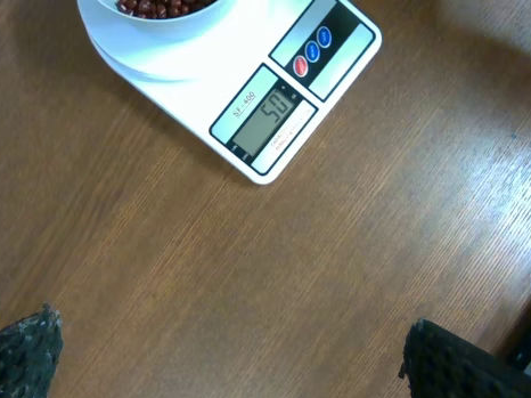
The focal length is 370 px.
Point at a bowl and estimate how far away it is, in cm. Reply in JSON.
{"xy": [184, 27], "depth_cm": 23.7}
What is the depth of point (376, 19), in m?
0.30
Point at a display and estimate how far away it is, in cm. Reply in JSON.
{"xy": [277, 106], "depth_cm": 28.1}
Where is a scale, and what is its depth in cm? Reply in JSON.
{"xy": [250, 81], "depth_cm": 27.9}
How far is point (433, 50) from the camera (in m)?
0.30
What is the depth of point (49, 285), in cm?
30.0
